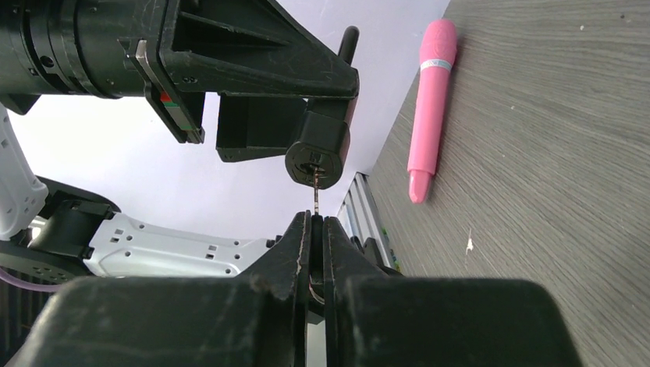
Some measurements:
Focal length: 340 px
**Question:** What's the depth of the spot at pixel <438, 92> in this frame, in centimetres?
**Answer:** Around 41 cm.

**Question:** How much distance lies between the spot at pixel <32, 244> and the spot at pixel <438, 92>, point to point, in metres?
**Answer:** Around 0.47 m.

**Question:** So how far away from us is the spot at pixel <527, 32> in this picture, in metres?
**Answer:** Around 0.31 m.

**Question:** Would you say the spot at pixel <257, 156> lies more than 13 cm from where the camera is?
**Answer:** Yes.

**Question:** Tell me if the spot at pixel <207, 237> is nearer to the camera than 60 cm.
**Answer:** Yes.

